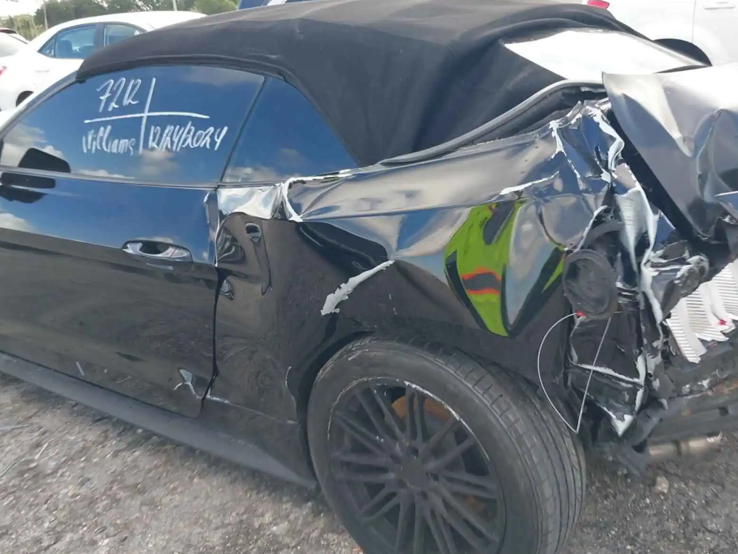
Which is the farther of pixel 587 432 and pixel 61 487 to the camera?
pixel 61 487

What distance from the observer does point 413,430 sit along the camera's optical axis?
6.49ft

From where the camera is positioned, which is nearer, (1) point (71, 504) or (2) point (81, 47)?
(1) point (71, 504)

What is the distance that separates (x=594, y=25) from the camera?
110 inches

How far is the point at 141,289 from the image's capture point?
8.26 feet

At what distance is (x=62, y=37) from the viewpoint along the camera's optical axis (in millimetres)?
9123

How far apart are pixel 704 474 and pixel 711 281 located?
118cm

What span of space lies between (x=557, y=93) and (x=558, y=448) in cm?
97

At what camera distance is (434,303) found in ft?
5.97

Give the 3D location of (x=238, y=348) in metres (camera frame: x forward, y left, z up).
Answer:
(2.33, 0.42, -0.23)

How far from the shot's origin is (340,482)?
7.13ft

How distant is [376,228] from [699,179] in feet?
2.63

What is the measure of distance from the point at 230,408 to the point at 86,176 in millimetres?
1093

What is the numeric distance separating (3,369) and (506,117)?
8.44 ft

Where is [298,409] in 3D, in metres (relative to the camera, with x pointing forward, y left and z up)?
(2.25, 0.22, -0.42)

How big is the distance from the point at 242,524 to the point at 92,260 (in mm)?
1092

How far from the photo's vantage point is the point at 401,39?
89.5 inches

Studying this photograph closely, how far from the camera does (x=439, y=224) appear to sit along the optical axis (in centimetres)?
179

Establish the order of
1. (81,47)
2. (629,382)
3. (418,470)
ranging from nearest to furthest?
(629,382)
(418,470)
(81,47)

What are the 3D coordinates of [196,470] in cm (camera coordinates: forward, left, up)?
(279, 67, -75)

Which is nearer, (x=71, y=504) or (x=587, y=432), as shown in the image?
(x=587, y=432)

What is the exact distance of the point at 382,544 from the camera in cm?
214

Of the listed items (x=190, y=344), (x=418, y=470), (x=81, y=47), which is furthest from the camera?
(x=81, y=47)
